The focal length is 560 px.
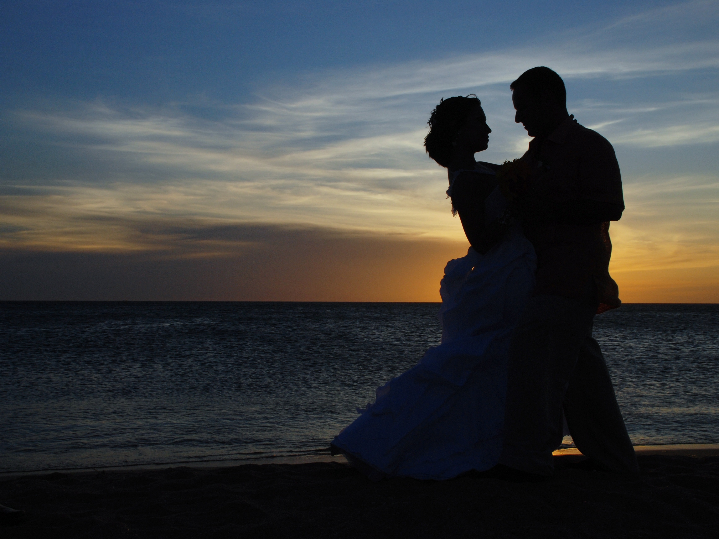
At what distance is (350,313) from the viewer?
70.0 m

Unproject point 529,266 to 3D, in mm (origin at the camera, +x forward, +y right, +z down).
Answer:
(3033, 931, -18)

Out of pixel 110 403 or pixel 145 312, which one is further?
pixel 145 312

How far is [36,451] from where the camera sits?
17.8 ft

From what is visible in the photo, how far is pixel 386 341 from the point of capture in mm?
23136

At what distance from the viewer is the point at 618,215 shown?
2766 mm

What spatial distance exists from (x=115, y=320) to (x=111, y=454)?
138 feet

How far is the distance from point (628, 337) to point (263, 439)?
26.2 metres

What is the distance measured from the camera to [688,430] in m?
6.30

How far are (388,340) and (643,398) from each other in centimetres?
1559

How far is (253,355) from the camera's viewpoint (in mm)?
17351

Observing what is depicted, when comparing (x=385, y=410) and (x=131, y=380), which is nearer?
(x=385, y=410)

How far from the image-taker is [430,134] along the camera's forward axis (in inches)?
132

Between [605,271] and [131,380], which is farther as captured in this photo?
[131,380]

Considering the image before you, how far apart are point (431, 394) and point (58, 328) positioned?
34.7 meters

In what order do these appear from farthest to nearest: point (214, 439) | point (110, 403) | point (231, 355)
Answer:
point (231, 355) → point (110, 403) → point (214, 439)

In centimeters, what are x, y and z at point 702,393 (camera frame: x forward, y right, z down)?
(930, 578, 209)

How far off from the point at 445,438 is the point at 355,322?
135ft

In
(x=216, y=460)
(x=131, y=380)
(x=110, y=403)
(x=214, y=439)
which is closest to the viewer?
(x=216, y=460)

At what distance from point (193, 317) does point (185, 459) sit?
4846 cm

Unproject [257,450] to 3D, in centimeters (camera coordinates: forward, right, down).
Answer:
(540, -98, 175)

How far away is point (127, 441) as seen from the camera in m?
5.87

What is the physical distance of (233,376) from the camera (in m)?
11.9
